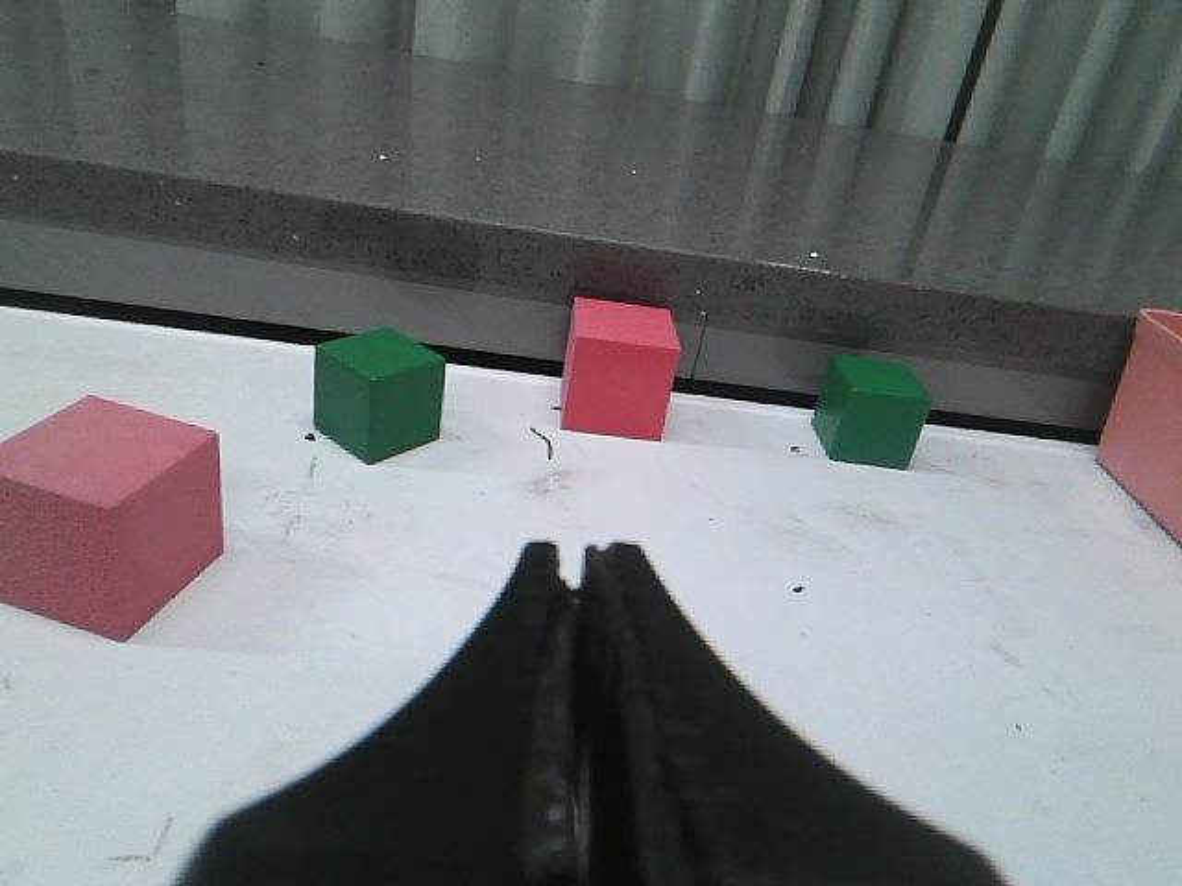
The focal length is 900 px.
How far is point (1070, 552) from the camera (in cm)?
49.1
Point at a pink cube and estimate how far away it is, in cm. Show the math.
Position in the image: (619, 366)
Opposite edges: (611, 434), (629, 303)
Size in pixels = sqrt((629 - 611)**2 + (434 - 303)**2) = 132 px
True size ~ 8.0 cm
Depth = focal length * true size / size in pixels = 900 * 8.0 / 132 = 54.5 cm
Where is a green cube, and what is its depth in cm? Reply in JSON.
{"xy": [379, 392], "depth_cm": 44.3}
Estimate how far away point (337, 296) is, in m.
0.56
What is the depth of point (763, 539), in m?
0.46
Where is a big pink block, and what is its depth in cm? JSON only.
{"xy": [102, 512], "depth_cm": 30.5}
